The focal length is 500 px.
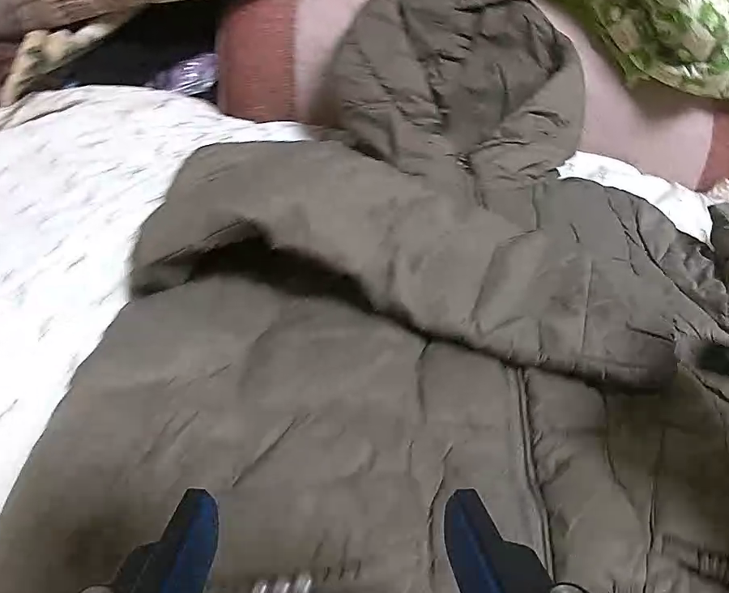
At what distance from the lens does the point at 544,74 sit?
51.4 cm

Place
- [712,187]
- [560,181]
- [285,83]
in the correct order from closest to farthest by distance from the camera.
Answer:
[560,181], [285,83], [712,187]

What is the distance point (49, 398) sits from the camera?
257 mm

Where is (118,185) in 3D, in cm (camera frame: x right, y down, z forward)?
(-23.7, -11.7, 44.1)

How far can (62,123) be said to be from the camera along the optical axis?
513 mm

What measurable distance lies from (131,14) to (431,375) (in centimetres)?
63.8

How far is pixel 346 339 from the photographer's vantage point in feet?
0.935

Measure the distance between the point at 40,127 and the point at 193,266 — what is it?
404 millimetres

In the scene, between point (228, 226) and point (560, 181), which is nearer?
point (228, 226)

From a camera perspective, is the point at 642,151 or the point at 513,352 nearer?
the point at 513,352

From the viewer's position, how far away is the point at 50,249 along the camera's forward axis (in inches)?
14.28

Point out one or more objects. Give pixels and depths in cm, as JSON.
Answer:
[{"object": "jacket", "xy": [361, 396], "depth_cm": 25.4}, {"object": "hood", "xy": [458, 80], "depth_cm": 53.4}]

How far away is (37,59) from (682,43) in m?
0.811

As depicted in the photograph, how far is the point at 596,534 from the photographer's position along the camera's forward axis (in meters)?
0.203

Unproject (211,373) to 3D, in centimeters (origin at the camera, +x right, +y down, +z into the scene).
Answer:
(-8.1, 4.0, 25.3)

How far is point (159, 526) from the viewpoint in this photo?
0.187 metres

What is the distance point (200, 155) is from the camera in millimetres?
383

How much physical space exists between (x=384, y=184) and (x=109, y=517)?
254mm
